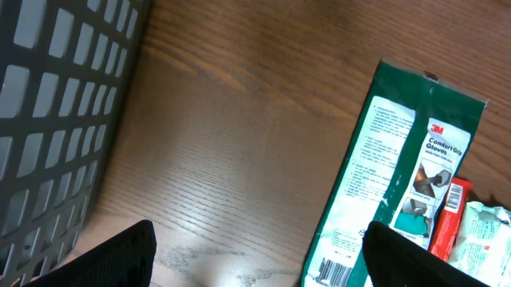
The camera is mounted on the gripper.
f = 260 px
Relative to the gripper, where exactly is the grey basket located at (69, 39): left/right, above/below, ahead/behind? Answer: I'd say 11.1 cm left, 6.1 cm up and 9.3 cm forward.
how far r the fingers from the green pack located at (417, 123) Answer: Close to 27.3 cm.
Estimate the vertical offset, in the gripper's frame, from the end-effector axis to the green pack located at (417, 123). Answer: The gripper's vertical error to the green pack located at (417, 123), expressed in its own frame, is 3.5 cm down.
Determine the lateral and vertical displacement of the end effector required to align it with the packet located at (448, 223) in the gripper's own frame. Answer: To center the packet located at (448, 223) on the tool axis, the gripper moves 22.5 cm right and 14.5 cm down.
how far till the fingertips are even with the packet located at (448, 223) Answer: Close to 16.0 cm.
